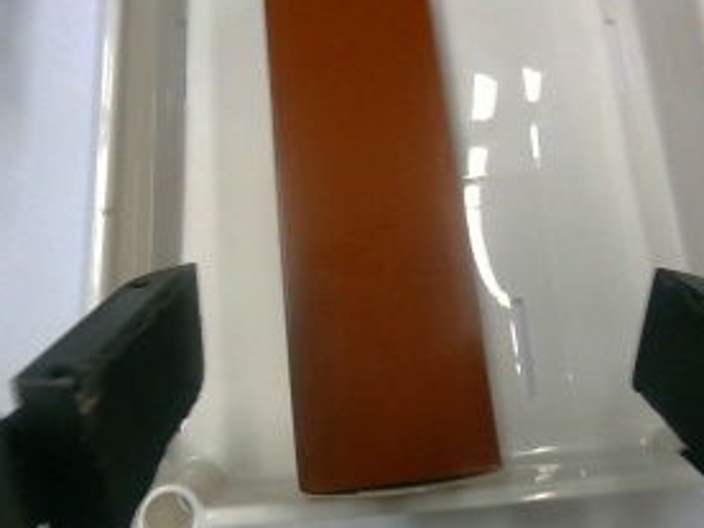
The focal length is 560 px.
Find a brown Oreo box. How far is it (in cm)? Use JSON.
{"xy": [373, 207], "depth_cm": 14.3}
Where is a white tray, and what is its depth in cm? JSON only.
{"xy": [654, 159], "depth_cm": 21.2}
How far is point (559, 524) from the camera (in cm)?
18.5
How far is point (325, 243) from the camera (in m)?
0.140
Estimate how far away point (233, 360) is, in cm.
18.5
